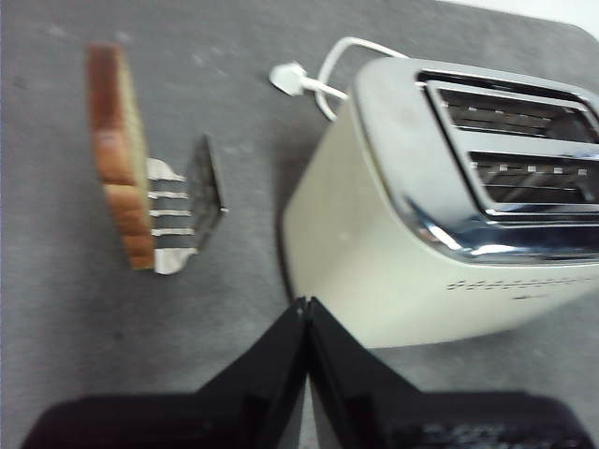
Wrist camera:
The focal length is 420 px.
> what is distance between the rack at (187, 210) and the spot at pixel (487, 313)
about 0.257 m
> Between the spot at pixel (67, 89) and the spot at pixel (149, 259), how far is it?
about 0.205 m
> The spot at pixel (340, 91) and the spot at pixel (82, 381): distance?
about 0.419 m
